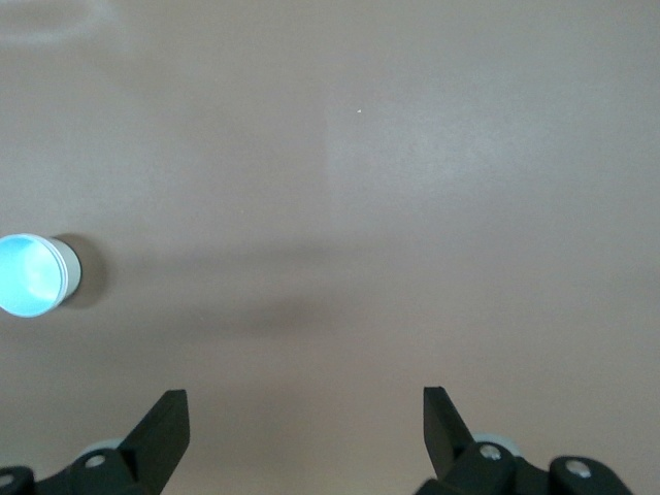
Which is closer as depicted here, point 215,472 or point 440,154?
point 440,154

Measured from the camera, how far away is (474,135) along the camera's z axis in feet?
1.791

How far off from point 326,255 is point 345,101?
220 mm

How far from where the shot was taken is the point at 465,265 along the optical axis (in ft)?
1.881

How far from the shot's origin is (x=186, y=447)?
14.6 centimetres

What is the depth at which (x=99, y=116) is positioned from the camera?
59.1cm

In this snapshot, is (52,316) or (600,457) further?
(52,316)

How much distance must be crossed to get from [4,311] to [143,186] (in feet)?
1.094

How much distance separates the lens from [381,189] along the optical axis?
1.869ft

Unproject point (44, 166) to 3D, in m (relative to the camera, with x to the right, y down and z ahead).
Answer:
(-0.446, -0.128, 0.612)

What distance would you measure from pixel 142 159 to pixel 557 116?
59.2 cm

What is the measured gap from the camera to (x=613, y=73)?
1.698ft

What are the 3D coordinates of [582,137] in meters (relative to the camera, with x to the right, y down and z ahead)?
(0.336, -0.150, 0.533)

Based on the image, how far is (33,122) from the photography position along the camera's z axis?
23.67 inches

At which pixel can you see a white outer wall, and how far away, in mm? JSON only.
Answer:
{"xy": [71, 271], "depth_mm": 603}

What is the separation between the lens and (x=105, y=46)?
0.574 metres

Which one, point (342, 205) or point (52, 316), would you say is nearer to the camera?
point (342, 205)

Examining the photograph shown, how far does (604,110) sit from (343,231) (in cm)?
38.4
